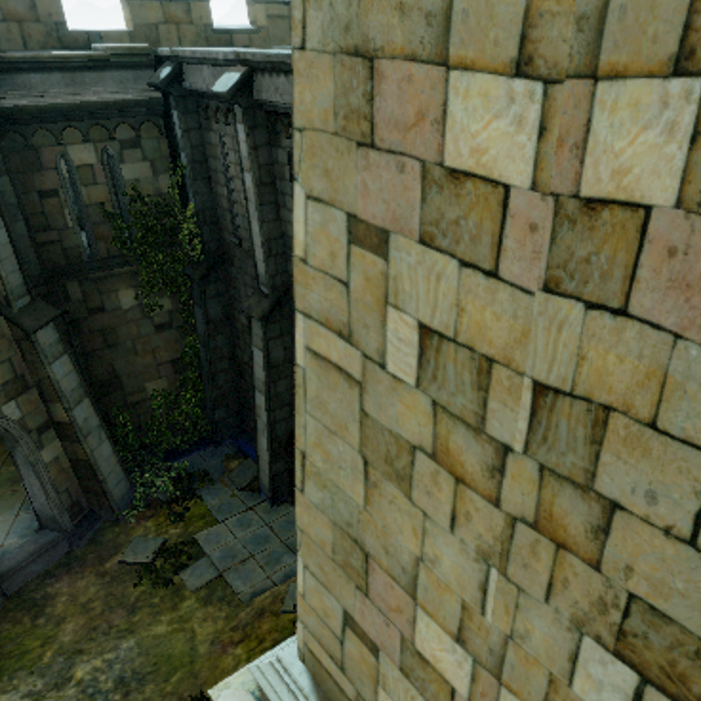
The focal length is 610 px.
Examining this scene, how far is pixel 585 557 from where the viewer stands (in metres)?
2.38

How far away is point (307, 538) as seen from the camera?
186 inches

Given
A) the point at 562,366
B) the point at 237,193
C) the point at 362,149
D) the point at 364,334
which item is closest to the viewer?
the point at 562,366

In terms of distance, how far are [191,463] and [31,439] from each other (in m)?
4.45

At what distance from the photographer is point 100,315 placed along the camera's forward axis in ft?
54.3

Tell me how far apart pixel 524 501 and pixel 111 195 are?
15.4 m

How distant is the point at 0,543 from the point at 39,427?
3412 mm

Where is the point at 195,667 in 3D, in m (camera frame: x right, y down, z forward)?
(-2.94, 6.20, 12.05)

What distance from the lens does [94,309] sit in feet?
54.0

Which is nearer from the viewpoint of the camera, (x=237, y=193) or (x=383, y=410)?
(x=383, y=410)

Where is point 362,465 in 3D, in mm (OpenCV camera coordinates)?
(96, 721, 3752)

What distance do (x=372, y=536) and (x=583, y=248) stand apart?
246 cm

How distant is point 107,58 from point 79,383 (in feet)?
24.1

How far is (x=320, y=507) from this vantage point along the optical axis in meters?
4.40

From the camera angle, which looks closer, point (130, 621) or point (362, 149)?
point (362, 149)

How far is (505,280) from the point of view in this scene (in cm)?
243

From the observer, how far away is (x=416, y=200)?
2779 millimetres

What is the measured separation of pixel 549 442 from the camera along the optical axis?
7.91 feet

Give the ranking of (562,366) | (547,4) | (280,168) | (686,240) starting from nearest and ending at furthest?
1. (686,240)
2. (547,4)
3. (562,366)
4. (280,168)

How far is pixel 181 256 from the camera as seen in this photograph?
17120mm

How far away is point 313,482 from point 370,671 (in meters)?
1.46

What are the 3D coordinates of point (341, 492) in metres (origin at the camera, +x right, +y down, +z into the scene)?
(-0.04, 0.96, 4.07)

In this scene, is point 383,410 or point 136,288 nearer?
point 383,410
